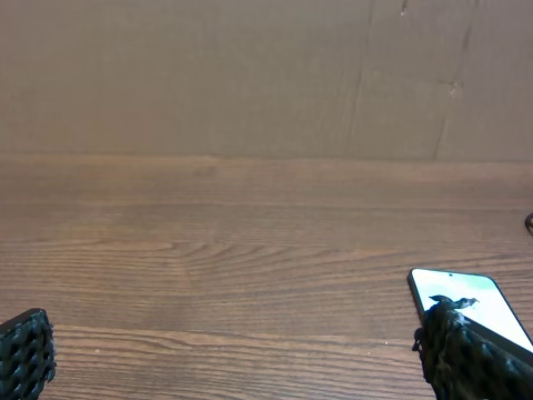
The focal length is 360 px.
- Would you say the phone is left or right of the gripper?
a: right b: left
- a
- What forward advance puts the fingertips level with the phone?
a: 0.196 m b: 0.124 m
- a
